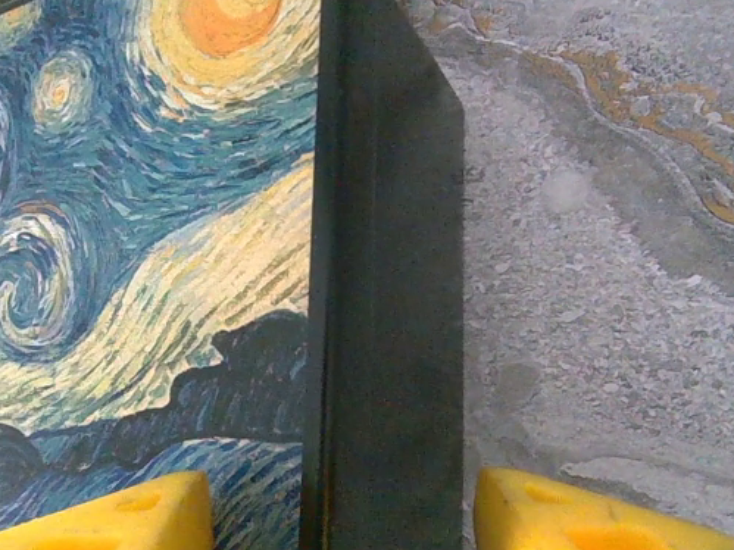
(1) Is point x=499, y=244 nearer than 8 inches to the camera or not?
Solution: Yes
(2) Is point x=681, y=41 nearer than 10 inches to the camera or not?
Solution: Yes
(3) Is point x=568, y=316 nearer than 10 inches to the camera or not?
Solution: Yes
(4) Is point x=333, y=22 nearer than 5 inches to the camera or not?
Solution: Yes
